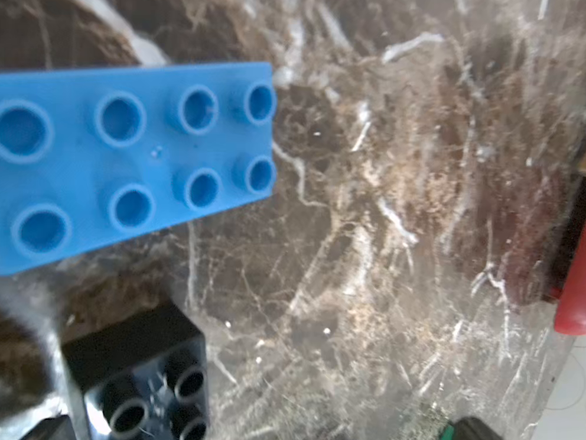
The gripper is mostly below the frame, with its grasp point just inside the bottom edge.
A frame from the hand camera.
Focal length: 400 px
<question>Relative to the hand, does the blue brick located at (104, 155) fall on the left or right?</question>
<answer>Left.</answer>
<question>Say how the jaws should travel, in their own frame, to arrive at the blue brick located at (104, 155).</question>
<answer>Left 2.9 cm, up 6.3 cm and forward 1.0 cm.</answer>
